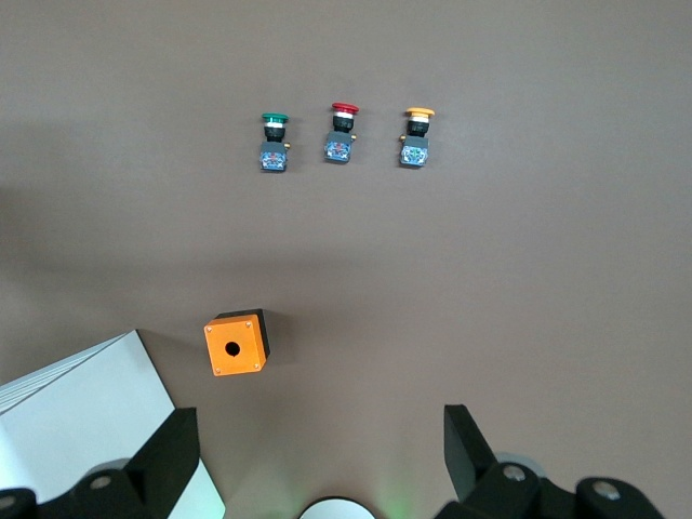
farther from camera (the point at <156, 290> vs the point at <112, 448>):
point at <156, 290>
the point at <652, 26> depth (from camera) (mm):
560
distance camera to the point at <630, 31> (mm):
563
the point at <282, 183> camera range (mm):
623
Euclidean the point at <652, 26>–the point at <112, 448> (mm):
902
the point at <408, 210> depth (from camera) (mm):
622
the point at <282, 183> / the point at <156, 290> distance (mm):
266
